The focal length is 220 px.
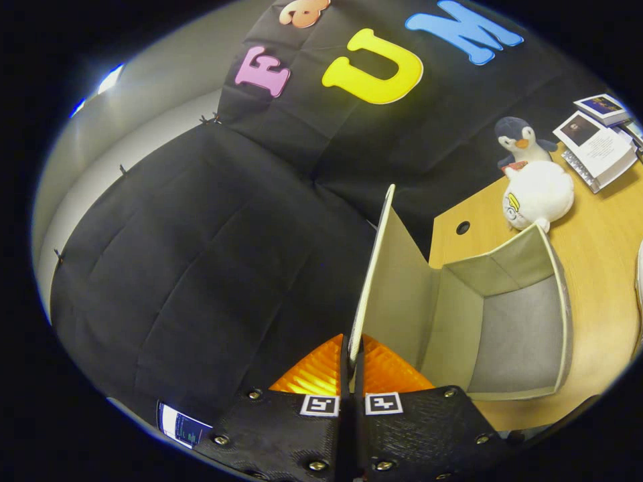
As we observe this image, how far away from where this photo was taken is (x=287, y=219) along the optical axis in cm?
89.5

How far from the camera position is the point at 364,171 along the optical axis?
2.869 ft

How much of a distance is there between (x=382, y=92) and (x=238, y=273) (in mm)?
874

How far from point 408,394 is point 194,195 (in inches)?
37.66

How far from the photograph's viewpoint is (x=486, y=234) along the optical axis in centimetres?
48.9

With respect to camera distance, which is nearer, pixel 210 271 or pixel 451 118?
pixel 451 118

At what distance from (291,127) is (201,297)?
2.785 ft

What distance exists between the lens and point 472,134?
0.518 m

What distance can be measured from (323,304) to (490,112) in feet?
3.266

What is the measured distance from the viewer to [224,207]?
0.814 m

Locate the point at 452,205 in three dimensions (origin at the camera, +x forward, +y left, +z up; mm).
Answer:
(783, -534, 178)

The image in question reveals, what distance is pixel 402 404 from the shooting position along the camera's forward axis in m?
0.054

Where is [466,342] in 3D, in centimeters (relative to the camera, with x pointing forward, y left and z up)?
(27.0, -23.6, -19.5)

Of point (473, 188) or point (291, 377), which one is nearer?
point (291, 377)

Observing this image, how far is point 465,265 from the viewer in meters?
0.305

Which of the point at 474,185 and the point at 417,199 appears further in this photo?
the point at 417,199

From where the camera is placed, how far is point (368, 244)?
1.005m

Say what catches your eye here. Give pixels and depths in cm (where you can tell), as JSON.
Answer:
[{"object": "wooden table", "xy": [594, 261]}, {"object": "storage box", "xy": [514, 335], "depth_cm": 22.7}, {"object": "penguin plushie", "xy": [519, 142], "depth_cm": 28.5}, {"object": "round white plushie", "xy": [540, 194]}]
